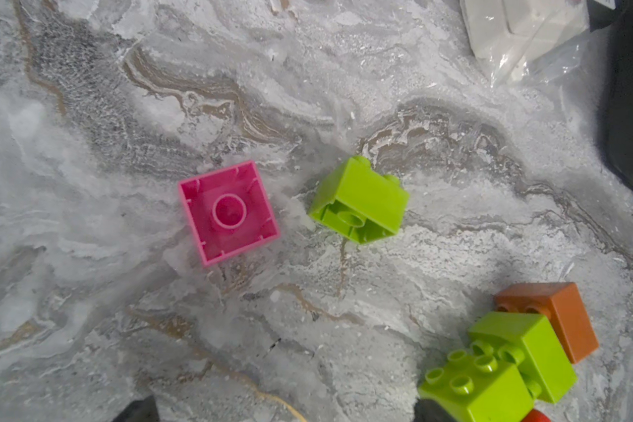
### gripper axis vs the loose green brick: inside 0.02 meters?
No.

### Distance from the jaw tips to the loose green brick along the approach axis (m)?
Still 0.067 meters.

